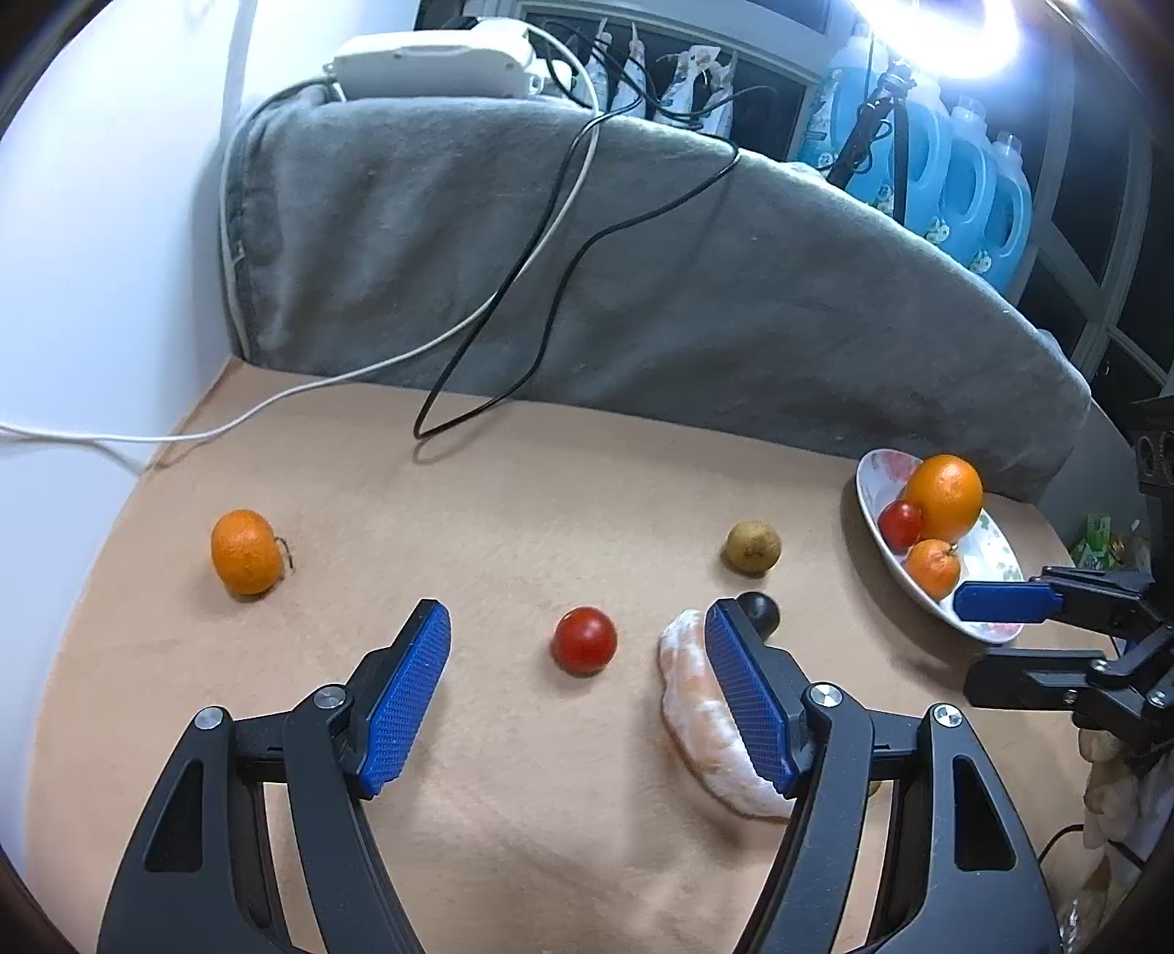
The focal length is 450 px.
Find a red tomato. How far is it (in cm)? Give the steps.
Position in the image: (585, 634)
Edges: (560, 665), (608, 617)
Span in pixels = sqrt((608 - 560)^2 + (665 - 617)^2) = 68 px
Physical span ≈ 2.6 cm
Depth = focal length * physical span / span in pixels = 450 * 2.6 / 68 = 17.2 cm
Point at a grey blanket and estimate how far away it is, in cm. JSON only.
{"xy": [772, 310], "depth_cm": 24.7}
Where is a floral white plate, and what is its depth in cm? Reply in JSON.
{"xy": [882, 472], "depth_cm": 28.5}
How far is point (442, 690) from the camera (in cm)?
15.3
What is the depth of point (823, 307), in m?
0.242
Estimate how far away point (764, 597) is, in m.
0.193
